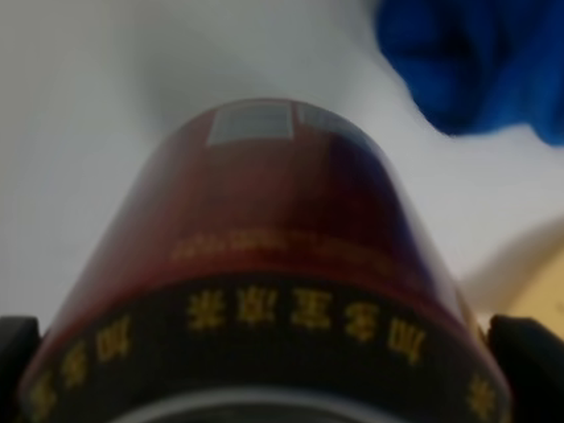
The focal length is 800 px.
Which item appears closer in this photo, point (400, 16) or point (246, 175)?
point (246, 175)

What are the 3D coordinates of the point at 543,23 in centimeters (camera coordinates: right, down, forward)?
(5.6, -4.0, 17.4)

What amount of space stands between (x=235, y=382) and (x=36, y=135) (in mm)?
168

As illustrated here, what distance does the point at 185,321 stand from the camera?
8.0 centimetres

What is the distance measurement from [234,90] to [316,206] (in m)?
0.128

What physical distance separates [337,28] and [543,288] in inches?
3.66

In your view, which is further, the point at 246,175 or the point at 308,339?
the point at 246,175

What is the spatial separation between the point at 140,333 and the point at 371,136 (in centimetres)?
15.8

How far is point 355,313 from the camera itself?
8.2cm

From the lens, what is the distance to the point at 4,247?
23.2 centimetres

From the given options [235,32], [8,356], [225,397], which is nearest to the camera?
[225,397]

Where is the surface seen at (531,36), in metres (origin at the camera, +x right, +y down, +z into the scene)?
(0.054, -0.038, 0.178)

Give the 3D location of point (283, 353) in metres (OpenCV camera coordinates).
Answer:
(0.000, 0.014, 0.078)

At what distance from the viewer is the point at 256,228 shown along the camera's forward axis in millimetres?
94

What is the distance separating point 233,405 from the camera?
0.077 meters

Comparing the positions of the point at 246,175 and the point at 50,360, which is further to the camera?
the point at 246,175

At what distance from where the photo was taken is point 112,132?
22.8cm

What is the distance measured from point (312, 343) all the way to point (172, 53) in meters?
0.160

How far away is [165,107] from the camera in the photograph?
0.227m

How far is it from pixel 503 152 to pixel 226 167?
0.134 m

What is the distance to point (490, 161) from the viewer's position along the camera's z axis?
0.232 meters

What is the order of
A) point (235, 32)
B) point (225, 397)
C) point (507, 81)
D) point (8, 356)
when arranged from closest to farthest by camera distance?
point (225, 397) < point (8, 356) < point (507, 81) < point (235, 32)

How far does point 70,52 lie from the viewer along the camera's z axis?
223mm
